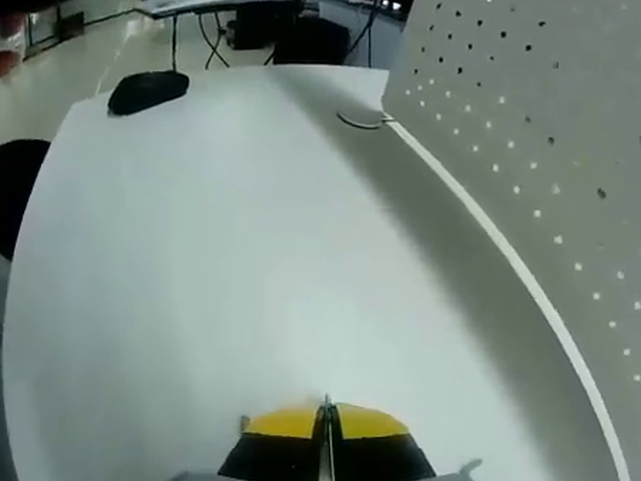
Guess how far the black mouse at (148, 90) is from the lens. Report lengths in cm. 26.8 cm
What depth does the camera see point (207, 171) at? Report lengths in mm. 220 mm
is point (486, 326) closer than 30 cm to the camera yes
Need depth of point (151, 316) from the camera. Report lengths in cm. 14.0 cm
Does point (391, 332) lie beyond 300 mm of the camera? no
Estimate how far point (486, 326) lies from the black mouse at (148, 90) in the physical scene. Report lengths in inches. 15.4 in
